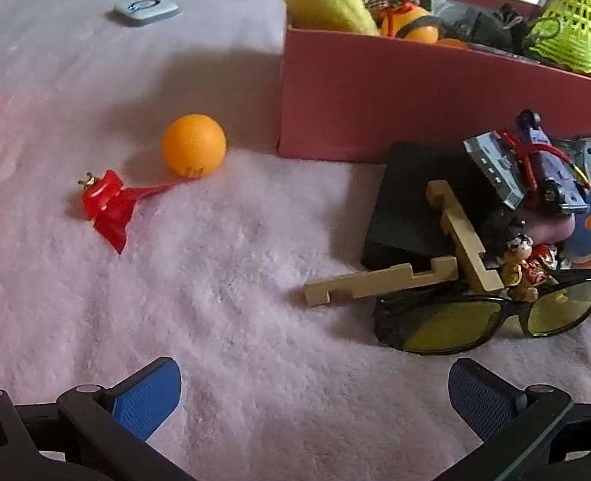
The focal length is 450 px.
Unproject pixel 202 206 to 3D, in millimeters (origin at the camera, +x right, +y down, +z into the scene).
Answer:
(-55, -21, 263)

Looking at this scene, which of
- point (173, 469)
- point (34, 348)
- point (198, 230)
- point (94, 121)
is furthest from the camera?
point (94, 121)

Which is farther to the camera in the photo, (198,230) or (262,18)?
(262,18)

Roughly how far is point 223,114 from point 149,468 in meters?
0.297

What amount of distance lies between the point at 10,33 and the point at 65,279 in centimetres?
50.6

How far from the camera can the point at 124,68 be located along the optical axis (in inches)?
15.09

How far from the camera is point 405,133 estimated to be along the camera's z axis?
279 mm

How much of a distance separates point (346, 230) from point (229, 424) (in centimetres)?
12.7

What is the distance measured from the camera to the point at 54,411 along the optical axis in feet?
0.282

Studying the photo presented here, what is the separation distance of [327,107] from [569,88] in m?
0.163

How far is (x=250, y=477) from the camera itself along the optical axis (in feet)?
0.532

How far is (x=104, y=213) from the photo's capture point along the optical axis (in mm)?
247

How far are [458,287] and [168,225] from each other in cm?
16.2

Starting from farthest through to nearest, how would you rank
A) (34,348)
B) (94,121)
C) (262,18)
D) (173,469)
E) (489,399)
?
(262,18) → (94,121) → (34,348) → (489,399) → (173,469)

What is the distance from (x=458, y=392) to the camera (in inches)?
4.82

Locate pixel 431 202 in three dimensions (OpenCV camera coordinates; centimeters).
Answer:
(7.5, -2.1, 23.9)

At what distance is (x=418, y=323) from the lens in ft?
0.671

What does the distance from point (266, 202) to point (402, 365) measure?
125 mm

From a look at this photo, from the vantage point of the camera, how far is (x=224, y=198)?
0.267 meters

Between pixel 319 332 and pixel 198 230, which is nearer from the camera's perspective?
pixel 319 332

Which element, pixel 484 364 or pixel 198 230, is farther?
pixel 198 230

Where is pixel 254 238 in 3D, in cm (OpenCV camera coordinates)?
(-2.2, -0.1, 24.8)

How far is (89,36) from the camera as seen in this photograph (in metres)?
0.448
